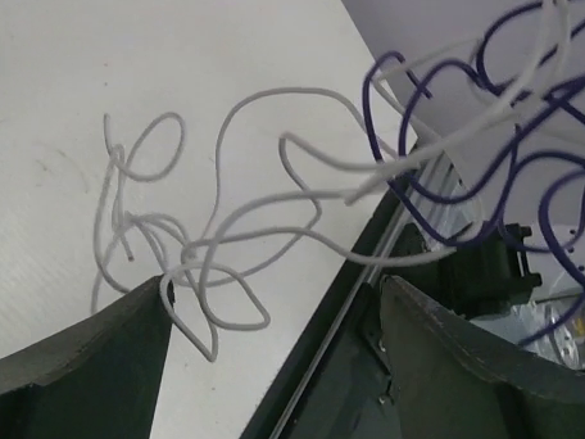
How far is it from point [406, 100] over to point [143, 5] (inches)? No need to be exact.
17
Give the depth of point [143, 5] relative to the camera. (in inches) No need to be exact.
16
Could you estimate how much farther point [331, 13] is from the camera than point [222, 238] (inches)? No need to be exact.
10
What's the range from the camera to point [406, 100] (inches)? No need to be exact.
29
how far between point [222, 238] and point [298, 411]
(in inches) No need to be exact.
6
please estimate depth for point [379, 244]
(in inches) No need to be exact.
23
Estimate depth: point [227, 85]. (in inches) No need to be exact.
18
